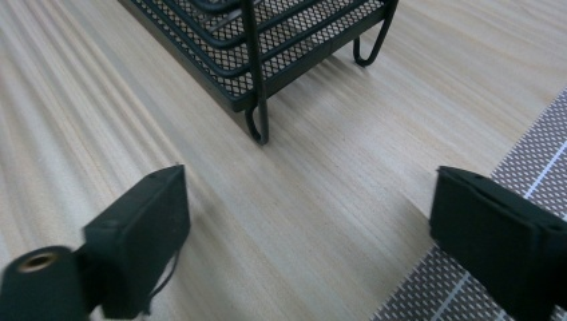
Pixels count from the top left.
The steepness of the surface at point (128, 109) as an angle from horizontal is 0°.
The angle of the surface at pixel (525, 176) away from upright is 90°.
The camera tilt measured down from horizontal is 62°.
